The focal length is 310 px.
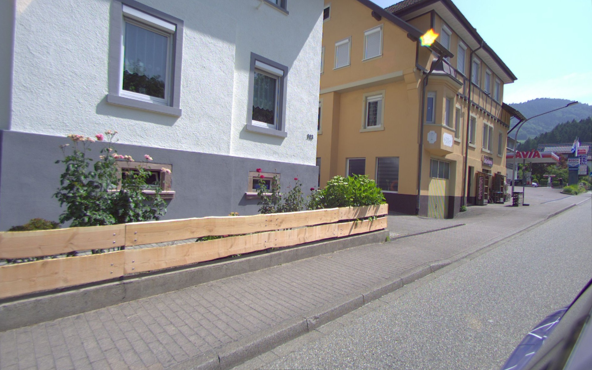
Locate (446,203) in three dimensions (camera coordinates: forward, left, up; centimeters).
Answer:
(1576, -768, -88)

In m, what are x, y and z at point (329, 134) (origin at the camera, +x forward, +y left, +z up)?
(15.56, -1.69, 2.46)

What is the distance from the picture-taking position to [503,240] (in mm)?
8086

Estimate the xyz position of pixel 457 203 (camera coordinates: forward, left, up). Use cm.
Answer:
(1609, -841, -93)

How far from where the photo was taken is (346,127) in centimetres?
1552

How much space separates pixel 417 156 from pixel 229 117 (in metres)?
9.03

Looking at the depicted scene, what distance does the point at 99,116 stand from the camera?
5019mm

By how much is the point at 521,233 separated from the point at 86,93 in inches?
447

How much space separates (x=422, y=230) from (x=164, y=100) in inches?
289

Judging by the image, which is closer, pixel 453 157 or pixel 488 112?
pixel 453 157

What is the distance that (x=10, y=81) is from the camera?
4345 mm

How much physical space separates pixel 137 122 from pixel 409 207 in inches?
432

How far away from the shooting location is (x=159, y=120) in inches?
224

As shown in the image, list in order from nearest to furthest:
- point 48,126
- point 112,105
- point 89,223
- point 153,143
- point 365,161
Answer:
1. point 89,223
2. point 48,126
3. point 112,105
4. point 153,143
5. point 365,161

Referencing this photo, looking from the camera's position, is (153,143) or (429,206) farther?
(429,206)

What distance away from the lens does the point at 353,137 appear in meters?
15.2

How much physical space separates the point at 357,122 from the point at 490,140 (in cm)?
1059

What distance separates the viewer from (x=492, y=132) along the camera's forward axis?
804 inches

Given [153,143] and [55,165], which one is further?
[153,143]

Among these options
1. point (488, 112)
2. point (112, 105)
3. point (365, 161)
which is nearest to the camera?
point (112, 105)

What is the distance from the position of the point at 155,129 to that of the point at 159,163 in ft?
2.01

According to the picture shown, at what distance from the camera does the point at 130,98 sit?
5.25 metres

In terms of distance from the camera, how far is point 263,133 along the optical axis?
755 centimetres
